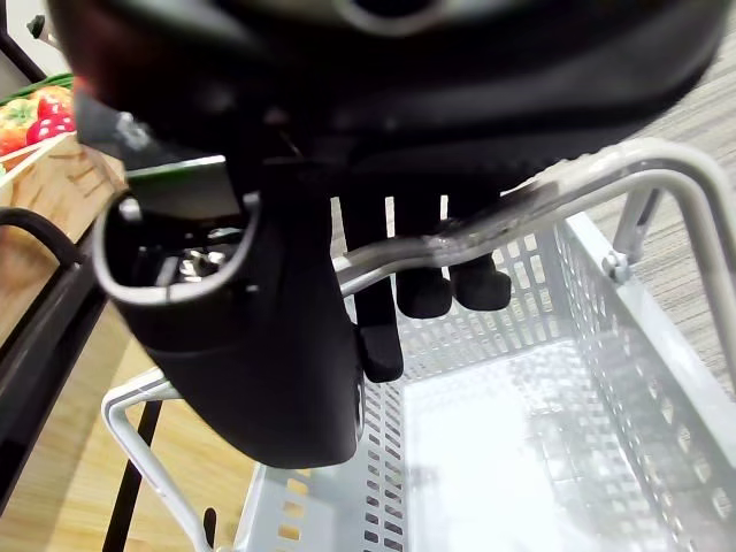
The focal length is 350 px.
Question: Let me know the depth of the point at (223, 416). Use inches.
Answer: Around 3.1 in.

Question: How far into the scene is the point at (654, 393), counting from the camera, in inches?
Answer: Around 6.3 in.

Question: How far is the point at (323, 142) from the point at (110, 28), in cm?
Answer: Around 2.9 cm.

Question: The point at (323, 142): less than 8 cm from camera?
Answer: Yep.

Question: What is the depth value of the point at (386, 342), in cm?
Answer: Around 11.7 cm.

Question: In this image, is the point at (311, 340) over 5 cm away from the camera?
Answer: Yep.

